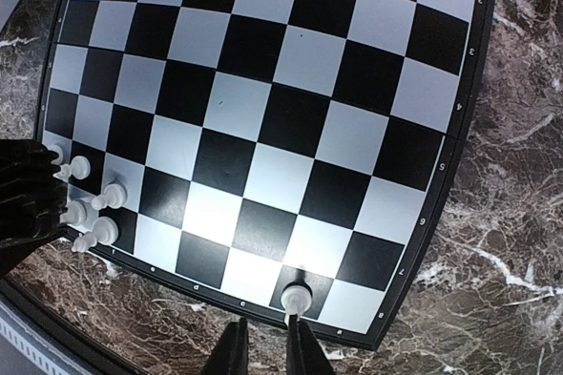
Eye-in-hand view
Question: Q: in the tool frame, how should the end effector translate to align with the chessboard at (273,92), in inches?
Answer: right: 0.1 inches, up: 2.0 inches

Question: Left/right offset of the small white plastic pawn at (104,234) with respect to the end effector, in inches?
Answer: left: 4.1 inches

Question: how far forward must the claw go to be level with the chessboard at (273,92)
Use inches.
Answer: 4.2 inches

Question: Tell me how far into the scene the small white plastic pawn at (104,234) sits, measured from the camera. Use inches.
Answer: 7.5 inches

